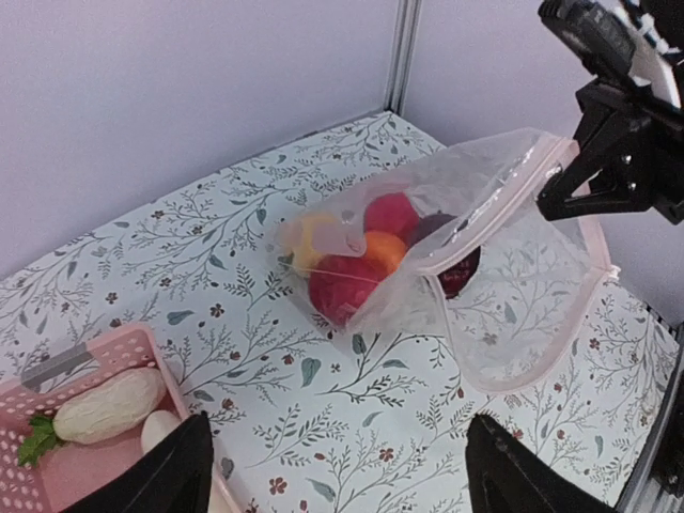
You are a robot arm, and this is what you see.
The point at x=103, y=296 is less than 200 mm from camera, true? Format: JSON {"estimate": false}
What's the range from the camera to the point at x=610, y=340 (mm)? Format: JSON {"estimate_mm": 392}
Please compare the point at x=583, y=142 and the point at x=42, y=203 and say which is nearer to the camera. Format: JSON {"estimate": "point at x=583, y=142"}
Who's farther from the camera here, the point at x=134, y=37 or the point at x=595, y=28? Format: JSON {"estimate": "point at x=134, y=37"}
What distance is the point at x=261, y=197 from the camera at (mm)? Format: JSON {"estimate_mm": 517}
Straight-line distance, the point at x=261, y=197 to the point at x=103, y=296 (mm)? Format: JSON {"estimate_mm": 260}
